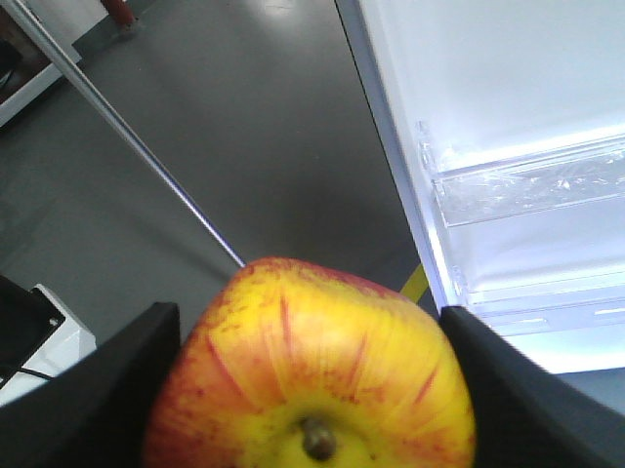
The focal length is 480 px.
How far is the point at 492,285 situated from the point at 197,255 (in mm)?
1125

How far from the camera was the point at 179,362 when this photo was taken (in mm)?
94

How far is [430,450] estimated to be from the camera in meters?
0.086

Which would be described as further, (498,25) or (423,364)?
(498,25)

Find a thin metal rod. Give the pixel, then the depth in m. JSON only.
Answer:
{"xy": [118, 128], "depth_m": 0.835}

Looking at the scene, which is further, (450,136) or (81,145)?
(81,145)

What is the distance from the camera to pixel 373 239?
55.42 inches

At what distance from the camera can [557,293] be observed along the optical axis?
685mm

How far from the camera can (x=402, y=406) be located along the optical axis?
86mm

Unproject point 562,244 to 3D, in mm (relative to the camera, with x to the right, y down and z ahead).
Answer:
(328, 35, 640)

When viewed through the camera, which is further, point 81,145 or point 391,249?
point 81,145

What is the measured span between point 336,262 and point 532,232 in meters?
0.814

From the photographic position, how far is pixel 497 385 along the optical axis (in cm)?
8.8

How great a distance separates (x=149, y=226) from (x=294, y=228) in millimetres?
613

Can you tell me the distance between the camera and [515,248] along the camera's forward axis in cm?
64.8

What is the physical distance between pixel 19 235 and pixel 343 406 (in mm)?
2372

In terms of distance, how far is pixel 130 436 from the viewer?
0.302 feet

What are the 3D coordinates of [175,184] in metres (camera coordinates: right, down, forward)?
(-0.268, -0.065, 0.947)
